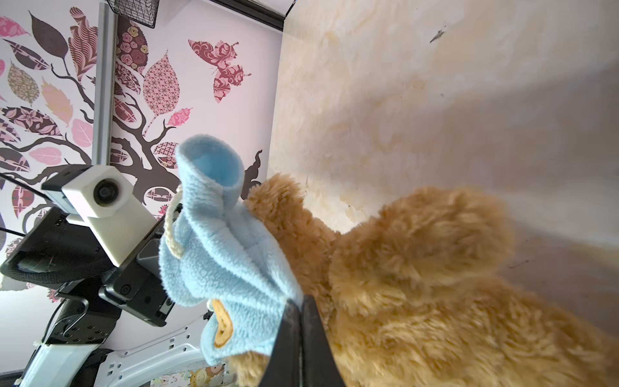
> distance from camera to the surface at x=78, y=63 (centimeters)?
54.3
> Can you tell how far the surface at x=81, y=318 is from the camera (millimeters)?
251
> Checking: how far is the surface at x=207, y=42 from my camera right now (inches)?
26.0
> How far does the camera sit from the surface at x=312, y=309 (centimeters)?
8.2
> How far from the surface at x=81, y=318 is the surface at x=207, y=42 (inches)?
26.9
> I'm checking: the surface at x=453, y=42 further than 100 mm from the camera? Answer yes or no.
Yes
